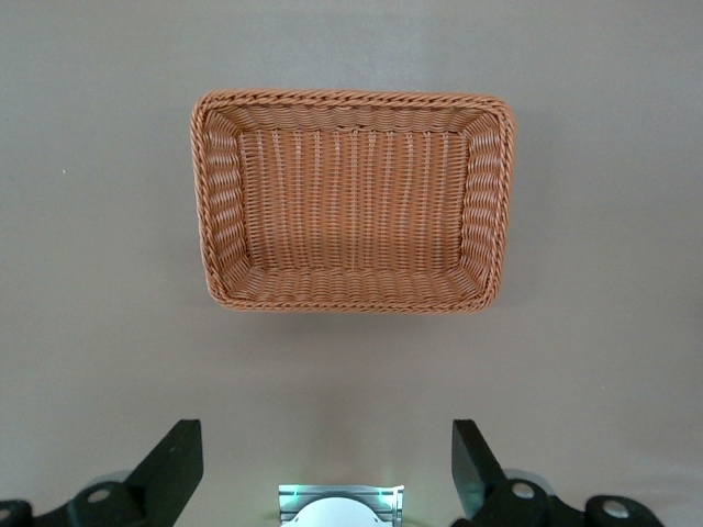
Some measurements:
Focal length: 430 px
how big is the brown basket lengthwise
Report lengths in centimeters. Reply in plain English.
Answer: Best guess, 34.0 centimeters.
